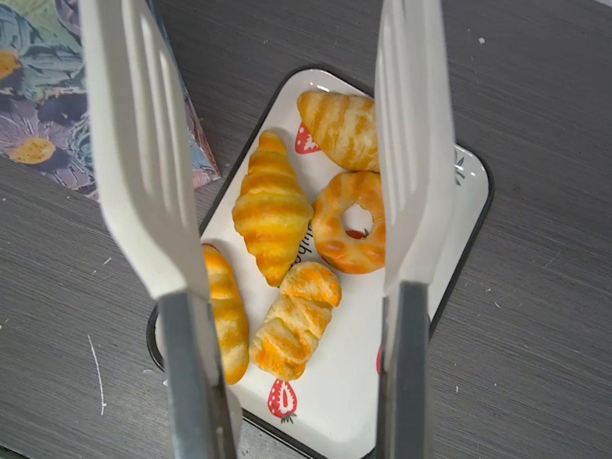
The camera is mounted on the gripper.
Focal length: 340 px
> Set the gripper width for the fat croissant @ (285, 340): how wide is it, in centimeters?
5.6cm
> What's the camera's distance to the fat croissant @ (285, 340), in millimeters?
318mm
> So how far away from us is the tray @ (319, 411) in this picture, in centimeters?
35.8cm
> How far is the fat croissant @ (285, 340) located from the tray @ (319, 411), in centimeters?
9.4cm
